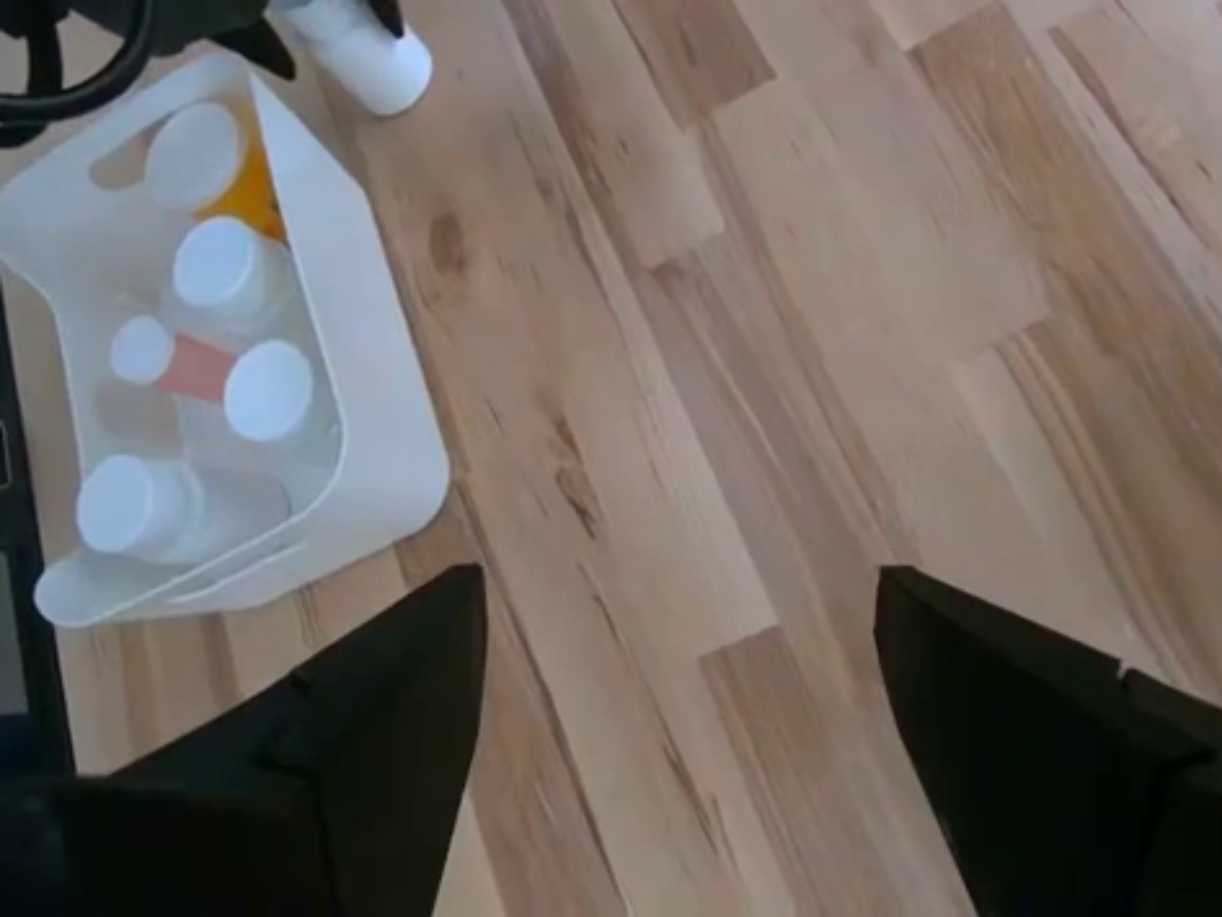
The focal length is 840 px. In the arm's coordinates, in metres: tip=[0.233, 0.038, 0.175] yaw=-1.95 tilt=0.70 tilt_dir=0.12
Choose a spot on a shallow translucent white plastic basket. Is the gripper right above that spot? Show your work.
Shallow translucent white plastic basket: at (86, 241)
Spot straight below the gripper: (854, 636)
Error right in the picture ≈ -0.303 m
Error up in the picture ≈ 0.168 m
Picture right, in the arm's axes = (cos(yaw), sin(yaw)) = (cos(-1.95), sin(-1.95)) = (-0.370, -0.929)
Picture up, in the arm's axes = (-sin(yaw), cos(yaw)) = (0.929, -0.370)
Move = error right * picture right + error up * picture up = -0.303 * (-0.370, -0.929) + 0.168 * (0.929, -0.370) = (0.268, 0.219) m
New position = tip + move = (0.233, 0.038) + (0.268, 0.219) = (0.501, 0.257) m
Distance to move = sqrt(0.268^2 + 0.219^2) = 0.346 m
Lined up (within 0.02 m)? 0.346 >= 0.02, so no
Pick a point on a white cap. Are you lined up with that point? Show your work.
White cap: at (269, 386)
Spot straight below the gripper: (854, 636)
Error right in the picture ≈ -0.179 m
Error up in the picture ≈ 0.082 m
Picture right, in the arm's axes = (cos(yaw), sin(yaw)) = (cos(-1.95), sin(-1.95)) = (-0.370, -0.929)
Picture up, in the arm's axes = (-sin(yaw), cos(yaw)) = (0.929, -0.370)
Move = error right * picture right + error up * picture up = -0.179 * (-0.370, -0.929) + 0.082 * (0.929, -0.370) = (0.142, 0.136) m
New position = tip + move = (0.233, 0.038) + (0.142, 0.136) = (0.375, 0.174) m
Distance to move = sqrt(0.142^2 + 0.136^2) = 0.197 m
Lined up (within 0.02 m)? 0.197 >= 0.02, so no
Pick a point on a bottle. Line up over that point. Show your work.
Bottle: at (171, 512)
Spot straight below the gripper: (854, 636)
Error right in the picture ≈ -0.225 m
Error up in the picture ≈ 0.043 m
Picture right, in the arm's axes = (cos(yaw), sin(yaw)) = (cos(-1.95), sin(-1.95)) = (-0.370, -0.929)
Picture up, in the arm's axes = (-sin(yaw), cos(yaw)) = (0.929, -0.370)
Move = error right * picture right + error up * picture up = -0.225 * (-0.370, -0.929) + 0.043 * (0.929, -0.370) = (0.123, 0.193) m
New position = tip + move = (0.233, 0.038) + (0.123, 0.193) = (0.356, 0.231) m
Distance to move = sqrt(0.123^2 + 0.193^2) = 0.229 m
Lined up before moving (within 0.02 m)? 0.229 >= 0.02, so no
